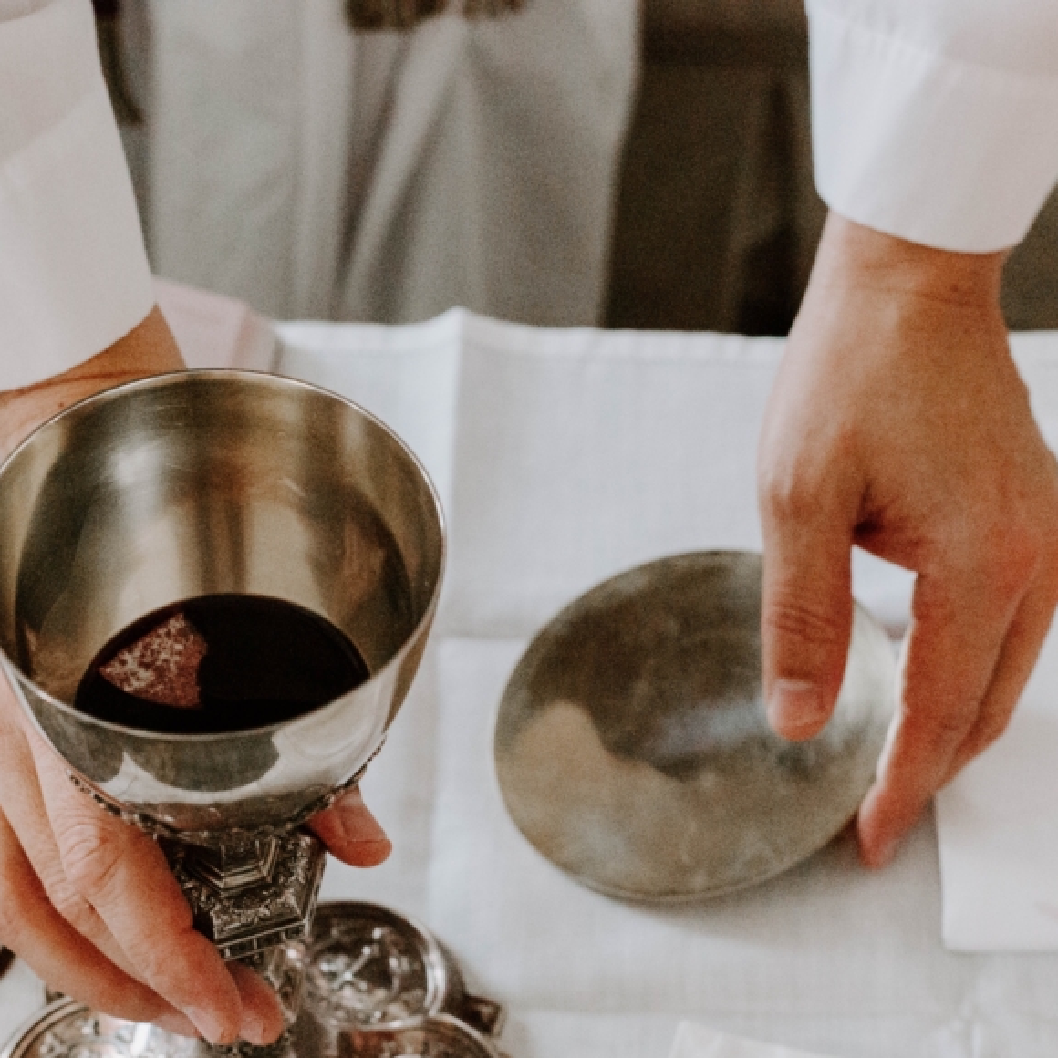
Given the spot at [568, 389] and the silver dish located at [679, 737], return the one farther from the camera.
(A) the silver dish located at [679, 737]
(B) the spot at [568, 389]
B
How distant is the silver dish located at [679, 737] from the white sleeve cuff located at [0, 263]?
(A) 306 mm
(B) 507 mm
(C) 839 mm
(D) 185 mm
A
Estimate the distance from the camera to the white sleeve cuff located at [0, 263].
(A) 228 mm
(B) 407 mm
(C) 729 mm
C
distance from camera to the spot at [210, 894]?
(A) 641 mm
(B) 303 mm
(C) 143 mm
A
